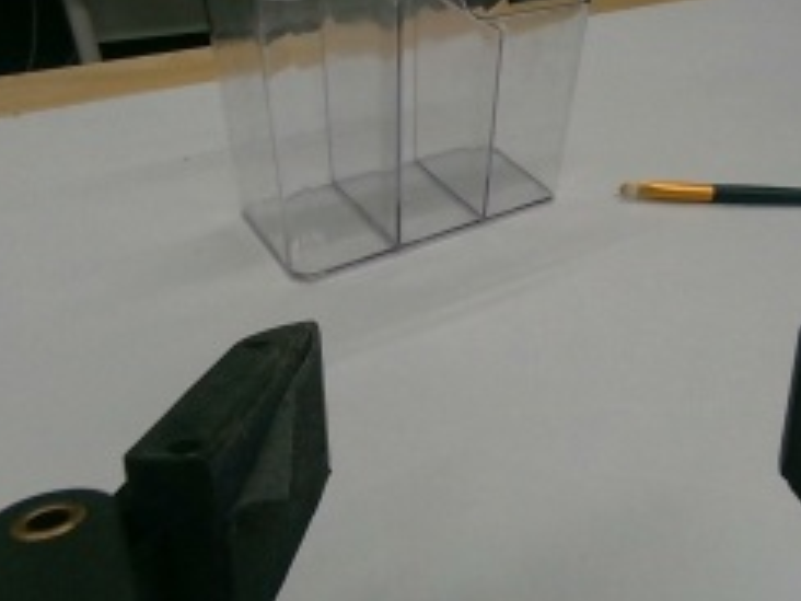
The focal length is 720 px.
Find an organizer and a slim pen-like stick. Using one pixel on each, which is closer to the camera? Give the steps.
Organizer: pixel (395, 47), depth ≈ 22.5 cm
Slim pen-like stick: pixel (651, 192), depth ≈ 32.8 cm
Compare the depths: 22.5 < 32.8
Closer: organizer
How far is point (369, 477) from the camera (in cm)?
20.2
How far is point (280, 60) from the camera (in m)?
0.210
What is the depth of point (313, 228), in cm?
25.2
